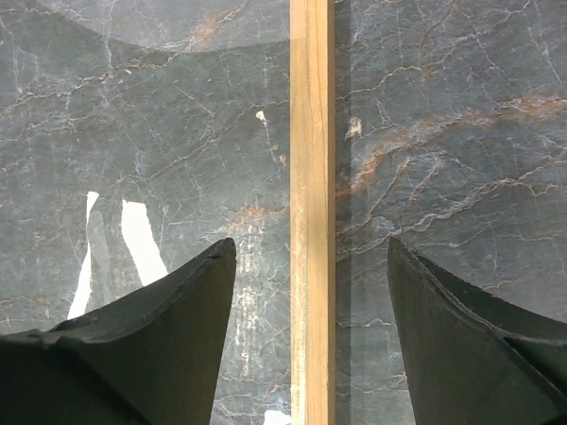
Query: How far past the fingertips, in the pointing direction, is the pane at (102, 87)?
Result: About 4.5 in
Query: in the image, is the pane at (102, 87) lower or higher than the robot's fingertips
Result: Higher
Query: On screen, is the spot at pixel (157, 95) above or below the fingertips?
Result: Above
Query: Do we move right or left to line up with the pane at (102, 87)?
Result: Left
